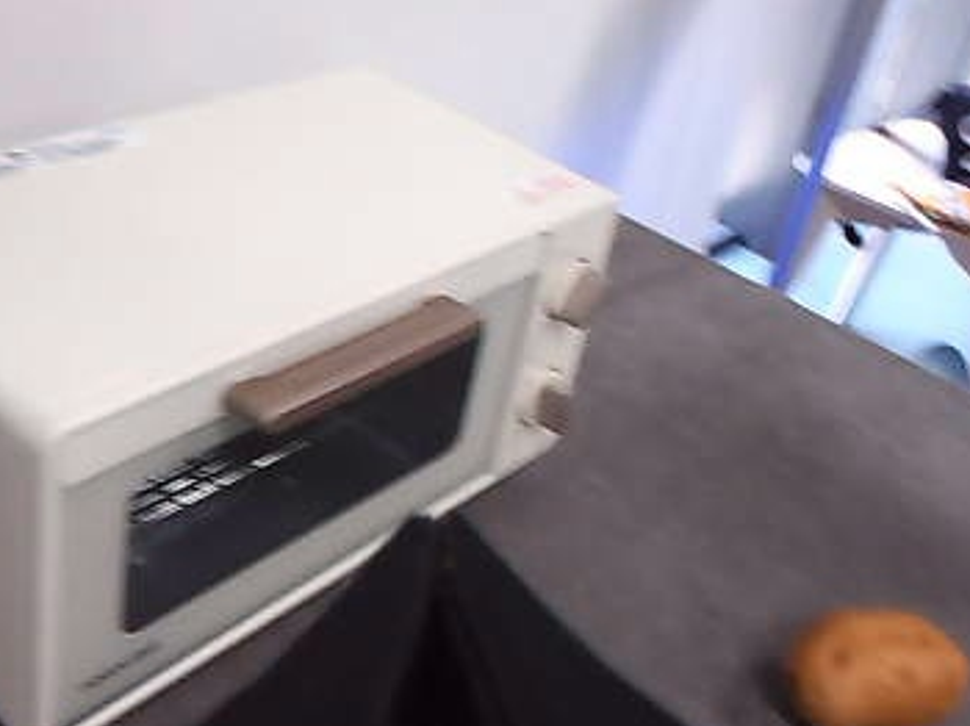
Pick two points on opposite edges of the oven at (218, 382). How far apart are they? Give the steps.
Real span ≈ 26.9 cm
Edges: (157, 115), (273, 620)
Span in the image = √((273 - 157)² + (620 - 115)²) = 518 px
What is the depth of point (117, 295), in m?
0.524
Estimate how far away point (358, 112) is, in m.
0.720
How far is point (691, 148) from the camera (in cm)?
166.3
